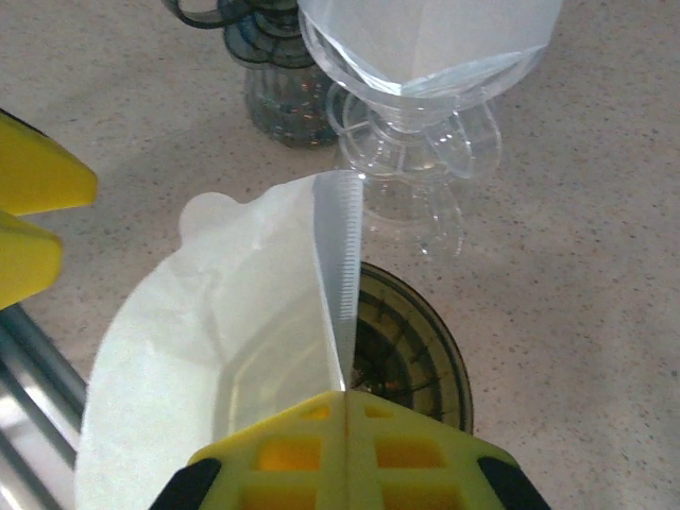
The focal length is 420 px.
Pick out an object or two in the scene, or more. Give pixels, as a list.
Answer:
- coffee filter (214, 320)

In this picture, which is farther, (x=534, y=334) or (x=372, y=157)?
(x=534, y=334)

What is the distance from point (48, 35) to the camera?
1.338 feet

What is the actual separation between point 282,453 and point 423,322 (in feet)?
0.28

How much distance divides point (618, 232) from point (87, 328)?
41.7 centimetres

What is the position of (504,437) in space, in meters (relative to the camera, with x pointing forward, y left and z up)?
(0.281, -0.111, -0.121)

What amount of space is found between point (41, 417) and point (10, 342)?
66mm

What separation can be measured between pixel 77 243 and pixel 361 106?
0.26 metres

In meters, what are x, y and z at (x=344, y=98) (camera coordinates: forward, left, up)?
(0.248, -0.002, 0.096)

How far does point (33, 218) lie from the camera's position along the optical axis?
0.35 metres

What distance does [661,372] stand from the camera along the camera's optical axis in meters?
0.29

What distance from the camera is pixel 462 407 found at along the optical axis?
0.14m

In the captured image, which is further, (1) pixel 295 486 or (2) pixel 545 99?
(2) pixel 545 99

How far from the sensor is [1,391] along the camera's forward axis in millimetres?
313

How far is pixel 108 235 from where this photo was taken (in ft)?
1.12

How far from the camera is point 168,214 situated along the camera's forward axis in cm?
34.5

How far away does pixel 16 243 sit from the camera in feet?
0.35

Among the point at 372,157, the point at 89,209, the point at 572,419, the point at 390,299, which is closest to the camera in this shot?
the point at 390,299
